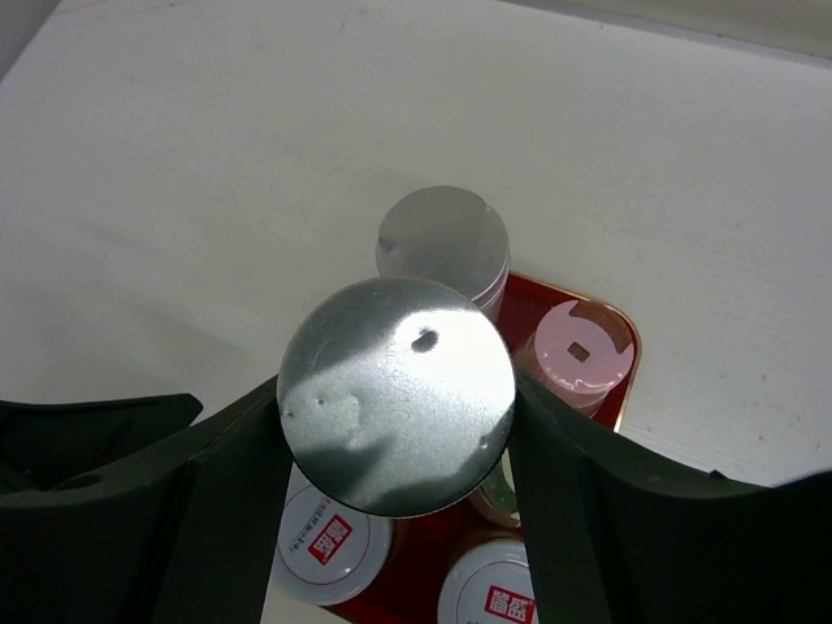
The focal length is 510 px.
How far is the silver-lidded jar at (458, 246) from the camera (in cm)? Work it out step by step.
Real span: about 5.8 cm
Edges: (385, 217), (508, 266)
Apparent span = sqrt((508 - 385)^2 + (266 - 217)^2) = 132 px
Distance = focal length * real span / apparent span = 510 * 5.8 / 132 = 22.4 cm
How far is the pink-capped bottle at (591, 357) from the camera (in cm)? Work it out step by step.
Real span: about 4.6 cm
Edges: (541, 320), (621, 380)
Apparent span = sqrt((621 - 541)^2 + (380 - 320)^2) = 100 px
Distance = focal length * real span / apparent span = 510 * 4.6 / 100 = 23.5 cm
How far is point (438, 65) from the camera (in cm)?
44.4
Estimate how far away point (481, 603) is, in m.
0.218
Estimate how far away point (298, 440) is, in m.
0.114
